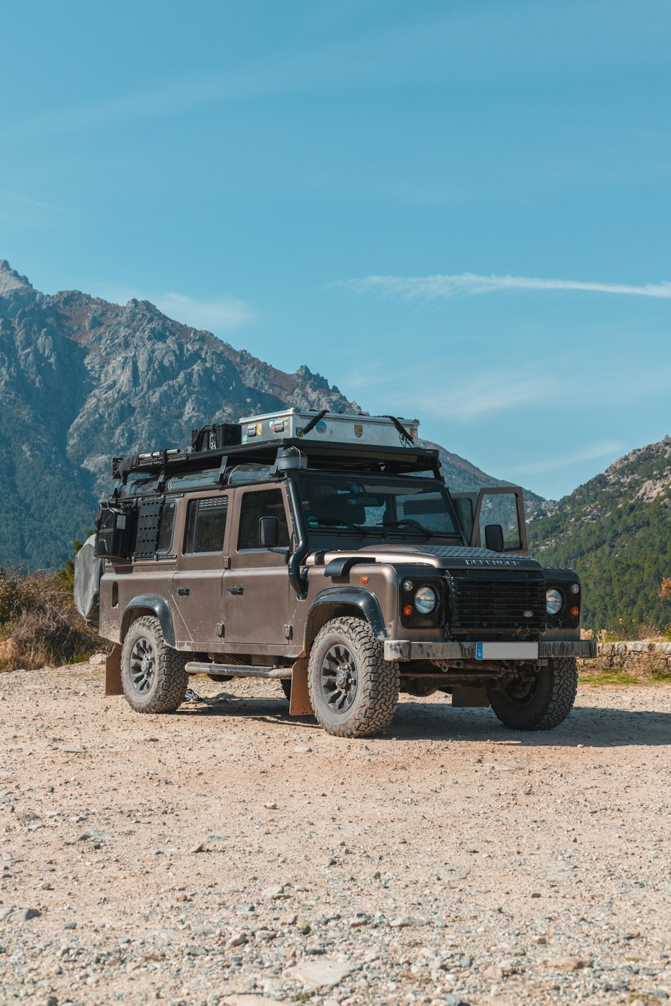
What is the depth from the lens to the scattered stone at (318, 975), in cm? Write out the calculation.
Opposite edges: (286, 976), (353, 967)
Real size parallel to the image plane ≈ 21.0 cm
Size in the image = √((353 - 286)² + (976 - 967)²) = 68 px
Focal length ≈ 1120 px
Depth = focal length × real size / size in the image = 1120 × 21.0 / 68 = 345.9 cm
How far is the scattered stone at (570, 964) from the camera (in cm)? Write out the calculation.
Opposite edges: (546, 963), (590, 963)
Real size parallel to the image plane ≈ 13.8 cm
Size in the image = 590 - 546 = 44 px
Depth = focal length × real size / size in the image = 1120 × 13.8 / 44 = 351.3 cm
